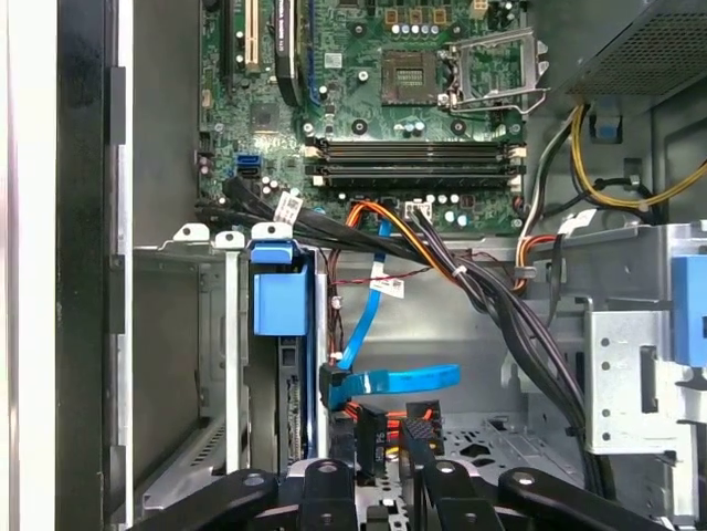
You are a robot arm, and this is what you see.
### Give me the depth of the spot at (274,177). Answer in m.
0.328

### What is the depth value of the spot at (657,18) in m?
0.216

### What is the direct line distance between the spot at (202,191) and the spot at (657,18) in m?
0.291

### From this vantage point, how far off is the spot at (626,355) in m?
0.185

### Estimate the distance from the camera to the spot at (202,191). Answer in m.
0.323

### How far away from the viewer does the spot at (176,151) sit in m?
0.273

